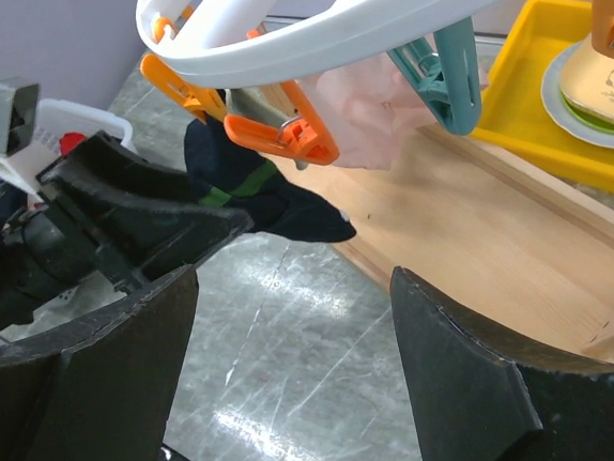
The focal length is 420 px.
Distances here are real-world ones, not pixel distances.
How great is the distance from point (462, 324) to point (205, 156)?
0.710ft

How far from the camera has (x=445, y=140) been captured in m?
0.591

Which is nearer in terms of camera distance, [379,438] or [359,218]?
[379,438]

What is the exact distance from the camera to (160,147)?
0.775 m

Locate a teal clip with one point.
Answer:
[454,73]

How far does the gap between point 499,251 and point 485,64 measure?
1.029 ft

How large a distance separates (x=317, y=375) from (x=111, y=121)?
51.5 centimetres

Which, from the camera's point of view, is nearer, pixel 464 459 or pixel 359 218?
pixel 464 459

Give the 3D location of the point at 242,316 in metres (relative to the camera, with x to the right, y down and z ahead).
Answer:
(-0.093, 0.122, 0.602)

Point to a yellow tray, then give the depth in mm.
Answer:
(520,100), 597 mm

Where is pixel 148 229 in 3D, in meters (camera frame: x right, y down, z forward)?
(-0.099, -0.001, 0.262)

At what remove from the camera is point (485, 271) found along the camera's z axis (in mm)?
525

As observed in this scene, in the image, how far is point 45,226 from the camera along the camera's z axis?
26.7 cm

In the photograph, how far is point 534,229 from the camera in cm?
52.7

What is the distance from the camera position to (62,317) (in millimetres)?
694

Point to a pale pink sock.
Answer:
(368, 114)

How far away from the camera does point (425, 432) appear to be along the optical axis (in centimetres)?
10.4

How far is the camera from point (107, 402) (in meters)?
0.086

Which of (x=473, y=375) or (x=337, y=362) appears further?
(x=337, y=362)

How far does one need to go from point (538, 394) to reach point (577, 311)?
0.518m
